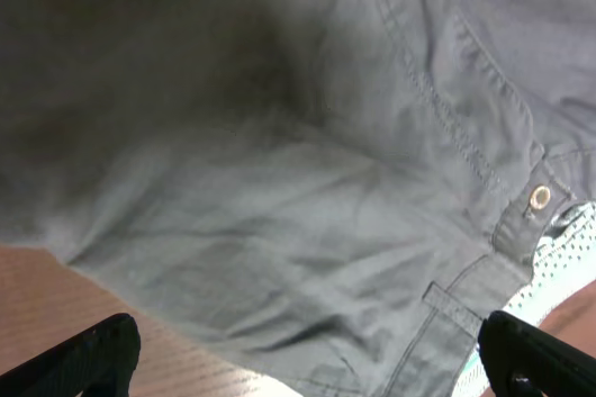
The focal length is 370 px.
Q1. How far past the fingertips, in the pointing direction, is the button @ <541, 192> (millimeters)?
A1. Approx. 139 mm.

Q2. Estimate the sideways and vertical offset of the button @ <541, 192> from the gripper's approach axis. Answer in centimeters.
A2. It's 14.6 cm right and 2.3 cm down.

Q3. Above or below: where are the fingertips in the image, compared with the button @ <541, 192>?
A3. The fingertips appear below the button @ <541, 192> in the image.

